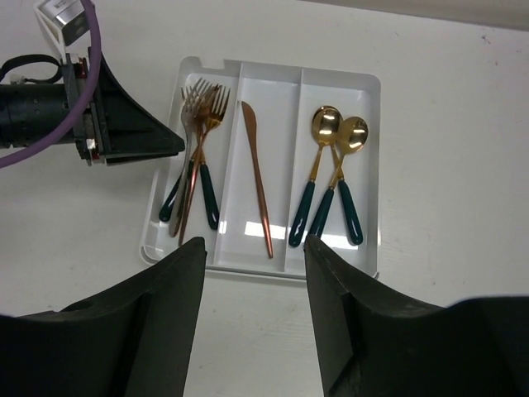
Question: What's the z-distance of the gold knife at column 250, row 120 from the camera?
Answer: Close to 435 mm.

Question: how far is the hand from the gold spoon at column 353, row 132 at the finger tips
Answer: I estimate 298 mm.

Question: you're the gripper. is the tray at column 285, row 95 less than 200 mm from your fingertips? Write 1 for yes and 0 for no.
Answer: 0

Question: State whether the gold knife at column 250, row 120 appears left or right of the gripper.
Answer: It's left for the gold knife at column 250, row 120.

